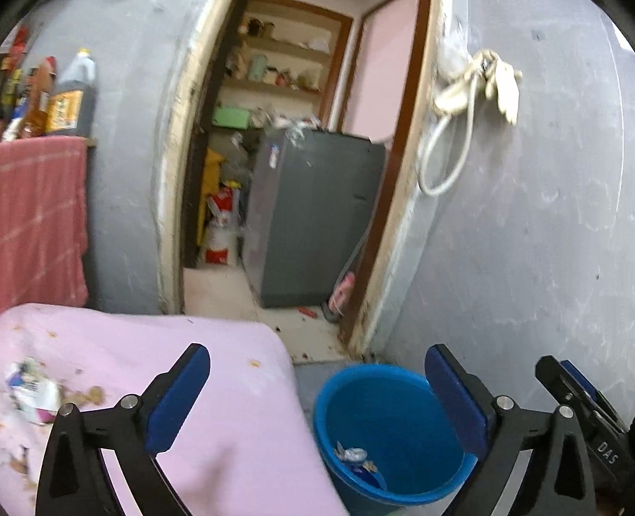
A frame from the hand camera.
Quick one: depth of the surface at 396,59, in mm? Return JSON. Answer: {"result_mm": 1067}
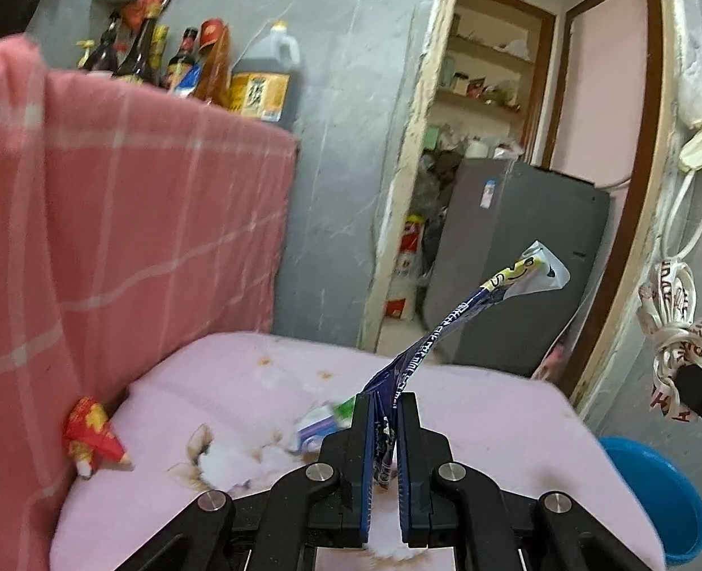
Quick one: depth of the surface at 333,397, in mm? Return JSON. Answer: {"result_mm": 307}
